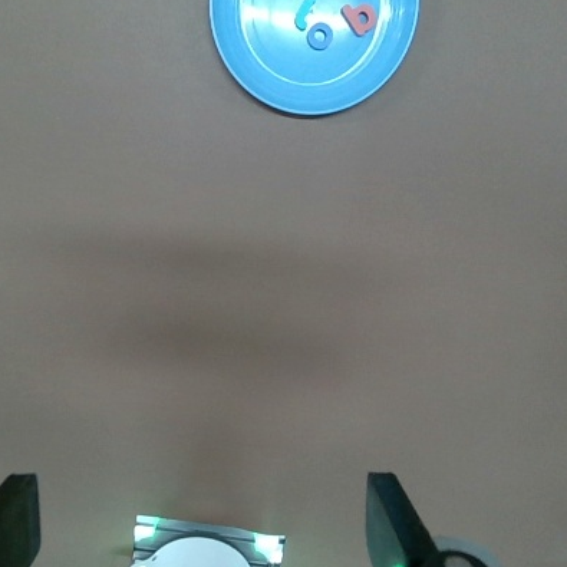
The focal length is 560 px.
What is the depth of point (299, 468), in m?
0.69
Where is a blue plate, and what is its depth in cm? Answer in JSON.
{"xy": [256, 59], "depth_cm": 54.6}
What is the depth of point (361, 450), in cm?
67.8
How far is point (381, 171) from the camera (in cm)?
58.6
